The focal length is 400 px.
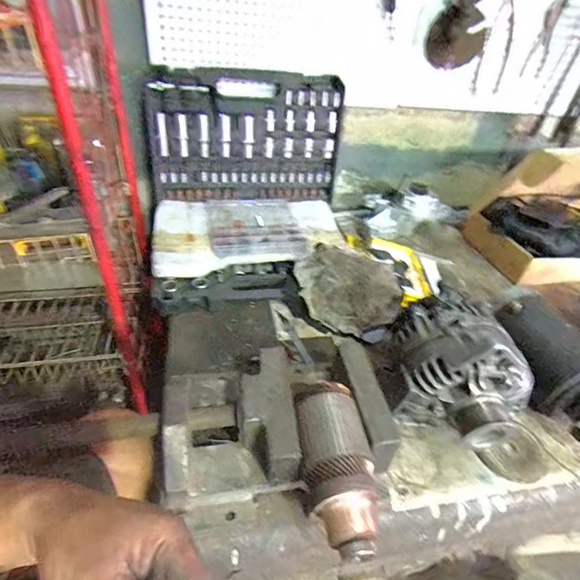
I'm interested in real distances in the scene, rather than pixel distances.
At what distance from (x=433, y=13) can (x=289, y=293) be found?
58.2 centimetres

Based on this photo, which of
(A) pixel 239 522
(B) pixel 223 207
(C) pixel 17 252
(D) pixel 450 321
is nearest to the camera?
(A) pixel 239 522

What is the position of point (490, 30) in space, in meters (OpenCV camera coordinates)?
(0.393, -0.508, 0.786)

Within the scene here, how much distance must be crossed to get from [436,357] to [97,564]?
373 millimetres

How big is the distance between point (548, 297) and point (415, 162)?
44.5 cm

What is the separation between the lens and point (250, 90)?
30.40 inches

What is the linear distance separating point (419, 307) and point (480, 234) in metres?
0.435

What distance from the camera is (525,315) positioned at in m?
0.588

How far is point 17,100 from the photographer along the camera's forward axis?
0.686 m

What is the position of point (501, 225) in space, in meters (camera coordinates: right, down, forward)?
(0.441, -0.135, 0.837)

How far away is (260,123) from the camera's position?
2.589 ft

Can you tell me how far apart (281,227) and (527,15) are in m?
0.637

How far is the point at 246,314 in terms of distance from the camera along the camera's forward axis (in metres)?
0.667

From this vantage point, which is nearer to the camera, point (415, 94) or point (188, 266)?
point (188, 266)

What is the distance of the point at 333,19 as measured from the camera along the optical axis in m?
0.736

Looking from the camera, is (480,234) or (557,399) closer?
(557,399)

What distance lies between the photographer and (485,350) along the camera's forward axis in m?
0.434

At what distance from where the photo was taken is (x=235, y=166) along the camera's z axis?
81.8cm

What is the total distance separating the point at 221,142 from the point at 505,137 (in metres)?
0.715

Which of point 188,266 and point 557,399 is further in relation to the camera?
point 188,266

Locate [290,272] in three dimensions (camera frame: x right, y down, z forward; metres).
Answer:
(0.001, -0.030, 0.705)

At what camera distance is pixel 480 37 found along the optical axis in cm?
79.0

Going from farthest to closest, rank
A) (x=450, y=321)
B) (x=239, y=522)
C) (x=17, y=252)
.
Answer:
1. (x=17, y=252)
2. (x=450, y=321)
3. (x=239, y=522)
